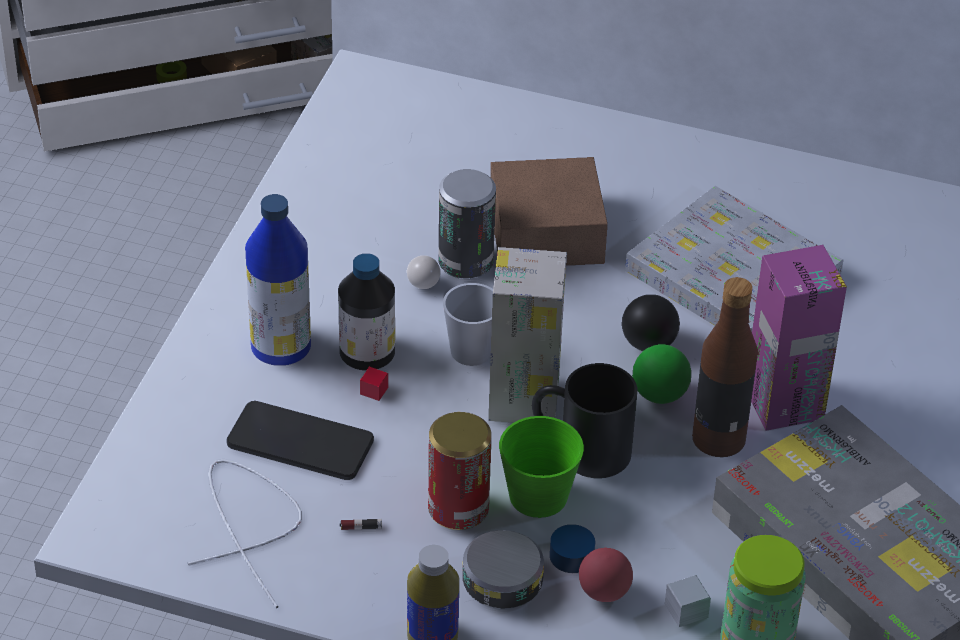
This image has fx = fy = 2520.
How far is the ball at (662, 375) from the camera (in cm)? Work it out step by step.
Physical size ≈ 6.6 cm
Endpoints: (652, 346), (672, 401)
Apparent size = √((672 - 652)² + (401 - 346)²) = 59 px
Distance = focal length × physical size / apparent size = 2520 × 6.6 / 59 = 281.9 cm
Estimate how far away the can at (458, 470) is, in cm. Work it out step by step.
Physical size ≈ 6.4 cm
Endpoints: (428, 470), (489, 471)
Apparent size = √((489 - 428)² + (471 - 470)²) = 61 px
Distance = focal length × physical size / apparent size = 2520 × 6.4 / 61 = 264.4 cm
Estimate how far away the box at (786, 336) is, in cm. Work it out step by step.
Physical size ≈ 9.6 cm
Endpoints: (752, 332), (836, 343)
Apparent size = √((836 - 752)² + (343 - 332)²) = 85 px
Distance = focal length × physical size / apparent size = 2520 × 9.6 / 85 = 284.6 cm
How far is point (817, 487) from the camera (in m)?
2.685
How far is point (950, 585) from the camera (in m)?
2.591
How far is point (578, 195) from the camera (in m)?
3.006
